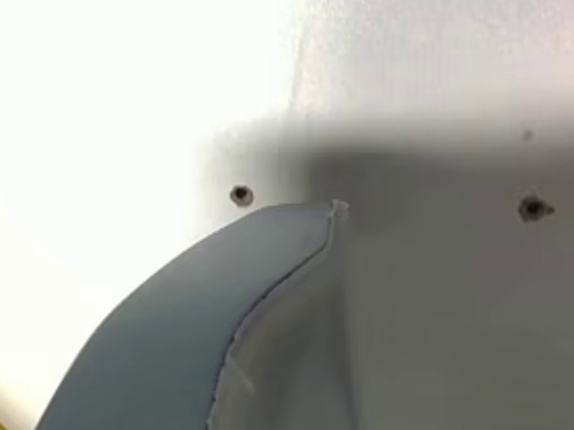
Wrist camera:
**Question:** What depth does the camera see the surface at <533, 173> at?
**Answer:** 15 cm

**Question:** depth from camera for the surface at <192, 7>
**Answer:** 14 cm

**Question:** How far is the surface at <48, 371> from me, looking through this camera?
**Answer:** 18 cm

**Question:** Say whether the surface at <196, 373> sits closer to the lens than the surface at <461, 225> does.
**Answer:** Yes

**Question:** How far is it from the surface at <27, 23> over to the surface at <196, 373>?
**Answer:** 9 cm

**Question:** which one is more distant the surface at <27, 23> or the surface at <503, 385>
**Answer:** The surface at <503, 385>

**Question:** Can you estimate how far the surface at <461, 225> is from the surface at <192, 7>?
**Answer:** 7 cm

